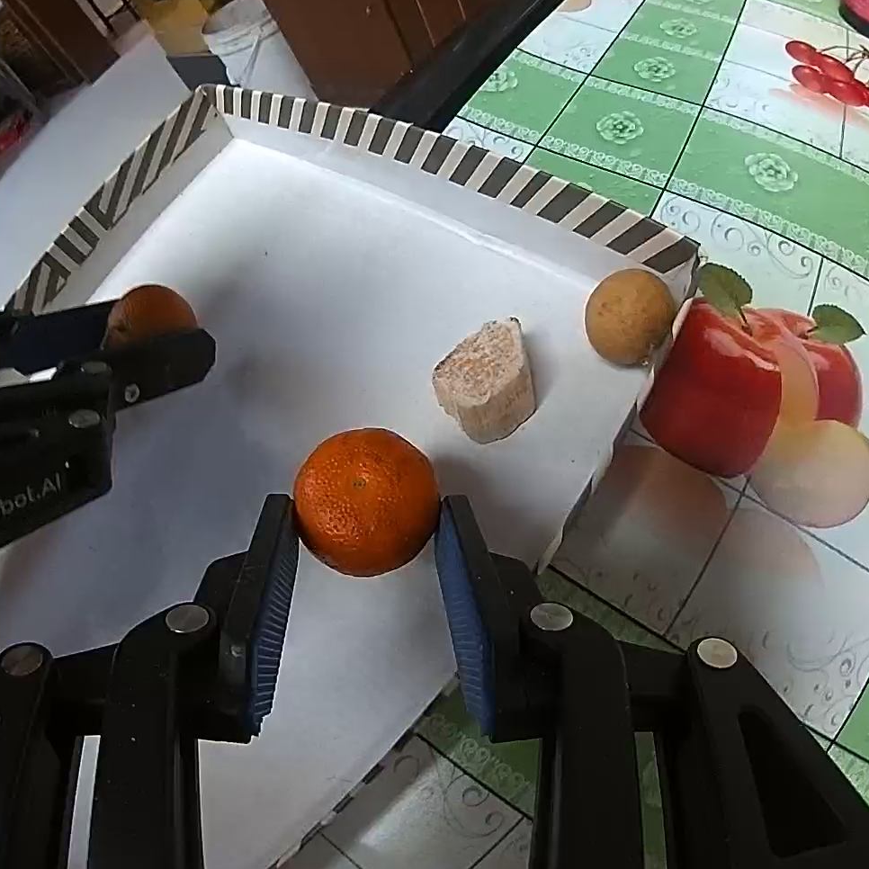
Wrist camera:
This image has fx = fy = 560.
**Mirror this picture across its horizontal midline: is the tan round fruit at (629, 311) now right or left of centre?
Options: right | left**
right

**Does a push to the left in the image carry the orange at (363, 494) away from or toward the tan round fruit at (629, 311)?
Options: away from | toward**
away from

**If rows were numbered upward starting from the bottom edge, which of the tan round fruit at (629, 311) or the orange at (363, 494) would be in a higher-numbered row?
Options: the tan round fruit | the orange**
the tan round fruit

